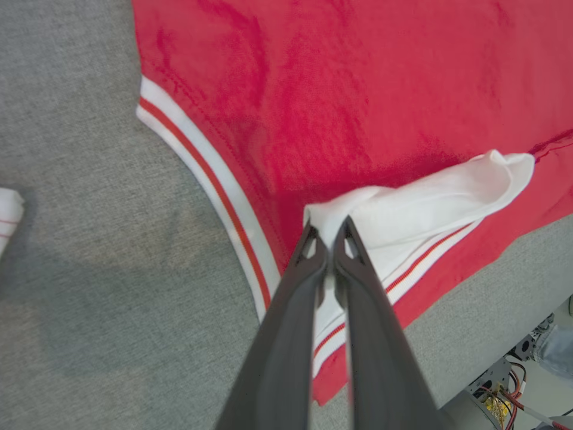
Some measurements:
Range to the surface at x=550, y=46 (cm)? Around 19.3 cm
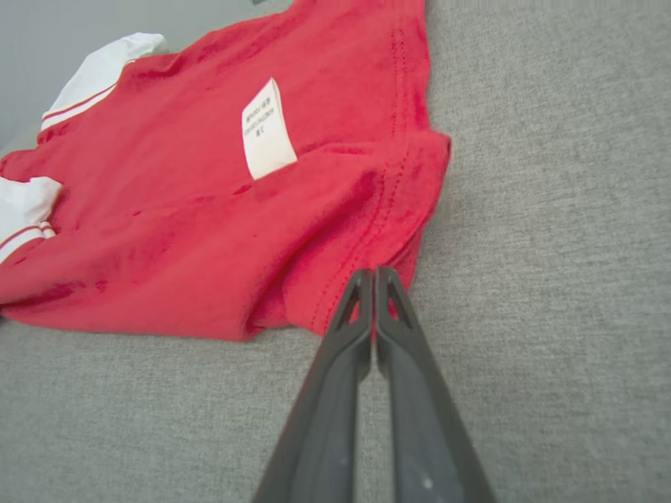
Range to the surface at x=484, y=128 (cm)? Around 14.0 cm
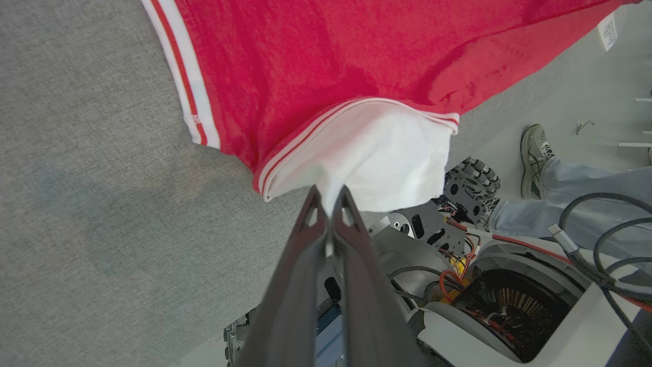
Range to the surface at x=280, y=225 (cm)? Around 21.9 cm
